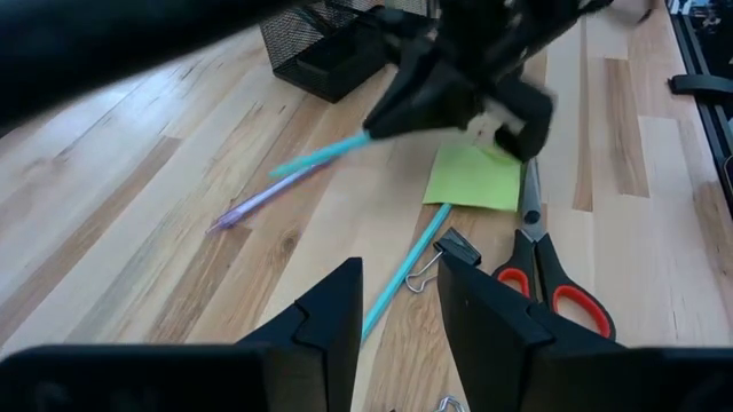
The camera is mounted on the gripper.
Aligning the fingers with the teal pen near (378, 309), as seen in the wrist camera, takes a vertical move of 3.9in down.
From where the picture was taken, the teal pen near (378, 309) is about 10.2in away.
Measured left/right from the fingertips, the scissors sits 4.4in to the right.
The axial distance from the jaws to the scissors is 6.0in.
